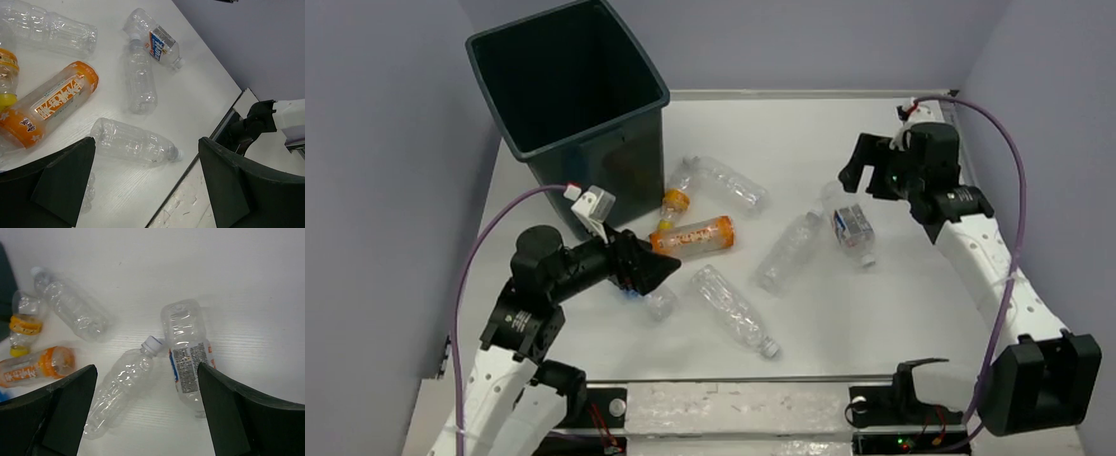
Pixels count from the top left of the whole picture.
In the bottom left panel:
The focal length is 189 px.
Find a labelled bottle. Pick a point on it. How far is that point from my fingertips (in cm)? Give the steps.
Where the fingertips would meet: at (146, 367), depth: about 14.9 cm
Labelled bottle: at (188, 356), depth: about 26.5 cm
Forward = object depth - fingertip depth = 26.5 - 14.9 = 11.6 cm
Right of the fingertips: about 5.4 cm
Down from the fingertips: about -0.1 cm
Distance = sqrt(forward^2 + right^2 + down^2) = sqrt(11.6^2 + 5.4^2 + (-0.1)^2) = 12.8 cm
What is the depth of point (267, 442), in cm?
6.1
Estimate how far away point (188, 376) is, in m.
0.263
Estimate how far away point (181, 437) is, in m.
0.325
